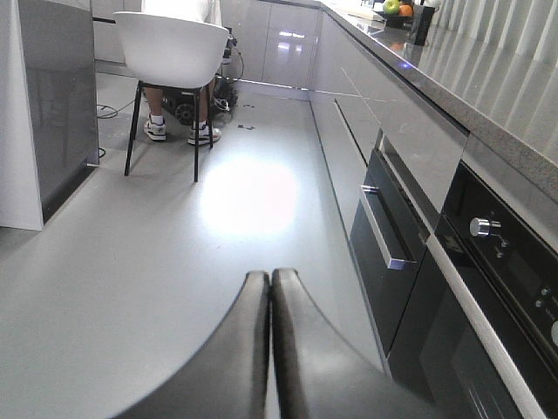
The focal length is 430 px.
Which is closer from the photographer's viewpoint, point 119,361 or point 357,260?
point 119,361

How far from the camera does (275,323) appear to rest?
0.10m

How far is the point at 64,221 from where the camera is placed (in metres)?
1.75

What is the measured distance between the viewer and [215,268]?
5.246ft

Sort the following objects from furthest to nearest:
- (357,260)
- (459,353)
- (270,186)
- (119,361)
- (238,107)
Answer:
(238,107) > (270,186) > (357,260) > (119,361) > (459,353)

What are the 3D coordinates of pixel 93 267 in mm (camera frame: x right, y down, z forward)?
(-611, 266, 1511)

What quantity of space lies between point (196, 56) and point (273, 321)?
2086mm

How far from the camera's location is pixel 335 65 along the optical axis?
257.1cm

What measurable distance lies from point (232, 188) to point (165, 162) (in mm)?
435

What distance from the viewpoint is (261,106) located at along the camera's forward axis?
3.60 metres

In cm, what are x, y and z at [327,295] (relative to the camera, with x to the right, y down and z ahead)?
(21.2, 37.5, 155.0)

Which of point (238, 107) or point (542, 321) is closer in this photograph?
point (542, 321)

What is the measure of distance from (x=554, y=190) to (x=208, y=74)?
1.84 m

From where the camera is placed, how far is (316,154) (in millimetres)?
2780

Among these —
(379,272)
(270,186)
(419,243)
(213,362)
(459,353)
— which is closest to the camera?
(213,362)

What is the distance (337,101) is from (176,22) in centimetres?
95.9

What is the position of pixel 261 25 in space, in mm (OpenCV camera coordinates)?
(-57, -1447, 3768)

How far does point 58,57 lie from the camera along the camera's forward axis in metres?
1.66

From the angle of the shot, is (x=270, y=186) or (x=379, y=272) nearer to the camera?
(x=379, y=272)

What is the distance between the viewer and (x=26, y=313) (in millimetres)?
1289

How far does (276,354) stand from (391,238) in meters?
1.16

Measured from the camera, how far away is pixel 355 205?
69.42 inches

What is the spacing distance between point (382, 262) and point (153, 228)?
950 millimetres
